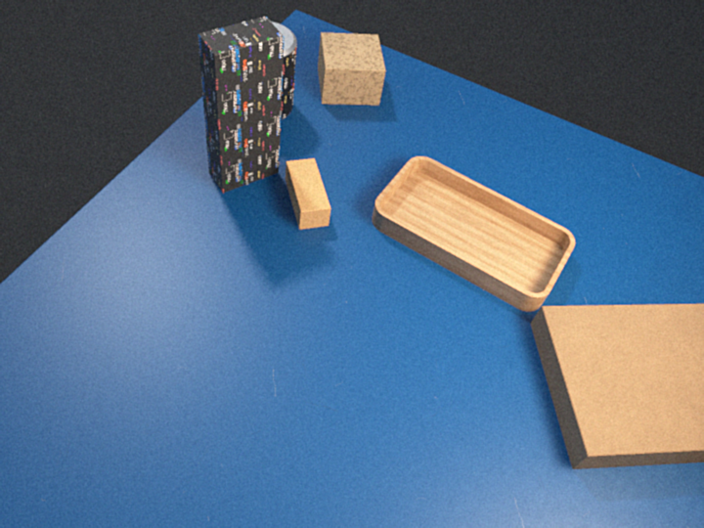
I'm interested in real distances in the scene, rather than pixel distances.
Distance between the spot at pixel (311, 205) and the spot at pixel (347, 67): 229 millimeters
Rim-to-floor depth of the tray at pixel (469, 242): 24 millimeters
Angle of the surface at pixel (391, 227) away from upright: 1 deg
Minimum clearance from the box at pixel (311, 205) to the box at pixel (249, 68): 14 millimeters
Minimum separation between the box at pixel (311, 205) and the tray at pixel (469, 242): 55 millimeters
